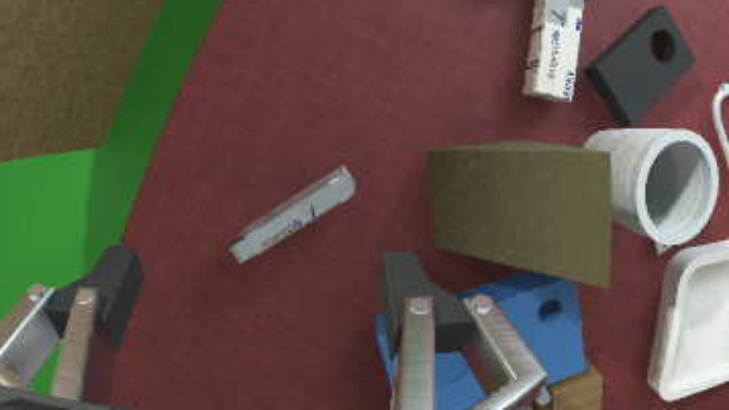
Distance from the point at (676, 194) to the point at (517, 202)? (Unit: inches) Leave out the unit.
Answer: 3.5
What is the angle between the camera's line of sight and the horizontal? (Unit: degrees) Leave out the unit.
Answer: 79
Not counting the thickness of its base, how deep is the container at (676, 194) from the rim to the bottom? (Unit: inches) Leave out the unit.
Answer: 2.4
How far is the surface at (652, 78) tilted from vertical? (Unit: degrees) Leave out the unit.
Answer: 90
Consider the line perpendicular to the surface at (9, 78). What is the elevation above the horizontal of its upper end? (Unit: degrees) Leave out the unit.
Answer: 0
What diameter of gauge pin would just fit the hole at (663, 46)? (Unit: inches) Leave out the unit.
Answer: 0.7
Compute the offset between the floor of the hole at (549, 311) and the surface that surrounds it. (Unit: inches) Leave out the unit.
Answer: 0.5
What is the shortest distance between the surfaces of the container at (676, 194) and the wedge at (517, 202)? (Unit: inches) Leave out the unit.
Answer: 1.0
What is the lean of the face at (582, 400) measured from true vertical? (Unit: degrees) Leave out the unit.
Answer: 90
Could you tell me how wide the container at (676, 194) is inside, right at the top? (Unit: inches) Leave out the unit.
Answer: 1.6
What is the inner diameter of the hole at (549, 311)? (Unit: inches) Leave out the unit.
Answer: 0.5
